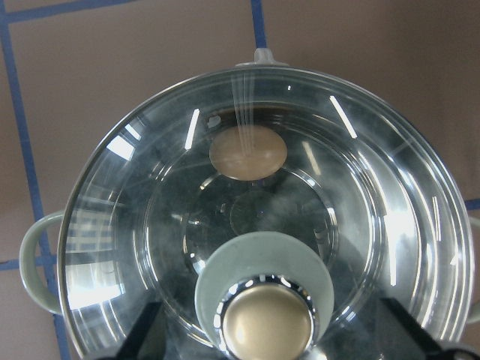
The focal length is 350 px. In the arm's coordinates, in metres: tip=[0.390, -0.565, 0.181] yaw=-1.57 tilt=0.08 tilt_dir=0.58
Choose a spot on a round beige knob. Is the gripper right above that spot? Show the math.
Round beige knob: pixel (267, 320)
Going straight down, the gripper lands at: (268, 307)
Offset right in the image ≈ 0.000 m
Offset up in the image ≈ 0.002 m
Image right, in the arm's axes = (cos(yaw), sin(yaw)) = (cos(-1.57), sin(-1.57)) = (0.001, -1.000)
Image up, in the arm's axes = (-sin(yaw), cos(yaw)) = (1.000, 0.001)
Move = offset right * image right + offset up * image up = 0.000 * (0.001, -1.000) + 0.002 * (1.000, 0.001) = (0.002, 0.000) m
Goal = tip + move = (0.390, -0.565) + (0.002, 0.000) = (0.392, -0.565) m
Length of the move = sqrt(0.002^2 + 0.000^2) = 0.002 m
Lined up (within 0.02 m)? 0.002 < 0.02, so yes
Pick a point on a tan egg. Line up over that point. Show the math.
Tan egg: pixel (247, 153)
Going straight down, the gripper lands at: (268, 307)
Offset right in the image ≈ -0.011 m
Offset up in the image ≈ 0.077 m
Image right, in the arm's axes = (cos(yaw), sin(yaw)) = (cos(-1.57), sin(-1.57)) = (0.001, -1.000)
Image up, in the arm's axes = (-sin(yaw), cos(yaw)) = (1.000, 0.001)
Move = offset right * image right + offset up * image up = -0.011 * (0.001, -1.000) + 0.077 * (1.000, 0.001) = (0.077, 0.011) m
Goal = tip + move = (0.390, -0.565) + (0.077, 0.011) = (0.467, -0.554) m
Length of the move = sqrt(0.077^2 + 0.011^2) = 0.078 m
Already lined up (within 0.02 m)? 0.078 >= 0.02, so no
